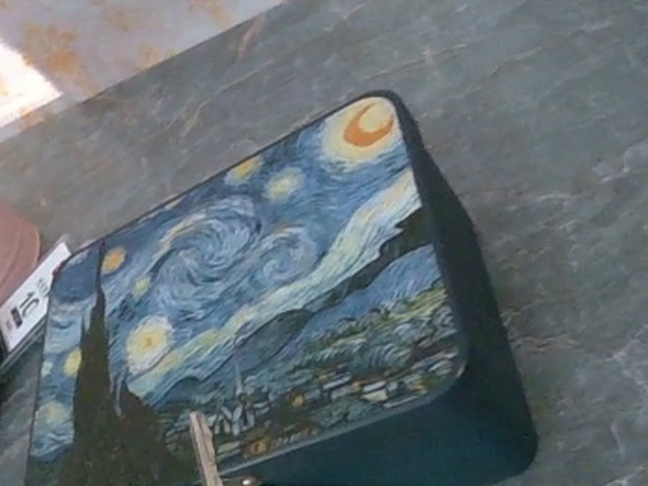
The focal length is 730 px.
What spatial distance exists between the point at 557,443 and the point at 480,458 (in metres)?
0.033

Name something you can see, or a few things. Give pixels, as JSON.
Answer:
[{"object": "key", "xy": [206, 477]}]

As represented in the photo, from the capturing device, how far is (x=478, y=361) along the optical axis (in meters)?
0.201

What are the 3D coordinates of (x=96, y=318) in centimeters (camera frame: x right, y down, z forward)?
(-9.2, 3.1, 28.8)

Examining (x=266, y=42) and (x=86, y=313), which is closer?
(x=86, y=313)

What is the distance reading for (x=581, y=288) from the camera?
273mm

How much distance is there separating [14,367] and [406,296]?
1.015 feet

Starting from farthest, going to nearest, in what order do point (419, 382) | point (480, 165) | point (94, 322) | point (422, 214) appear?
point (480, 165) > point (94, 322) > point (422, 214) > point (419, 382)

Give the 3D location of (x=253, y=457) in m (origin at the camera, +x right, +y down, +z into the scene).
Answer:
(-0.021, 0.064, 0.212)

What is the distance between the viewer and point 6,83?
0.617m

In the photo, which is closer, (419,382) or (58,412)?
(419,382)

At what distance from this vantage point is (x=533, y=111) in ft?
1.091

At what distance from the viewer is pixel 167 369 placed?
0.822ft

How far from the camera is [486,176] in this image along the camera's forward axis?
326 mm

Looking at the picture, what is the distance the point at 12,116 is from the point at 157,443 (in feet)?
1.650

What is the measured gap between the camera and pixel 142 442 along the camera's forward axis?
0.237 metres

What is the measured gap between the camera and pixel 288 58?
459 millimetres

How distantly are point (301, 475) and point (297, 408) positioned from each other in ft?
0.083
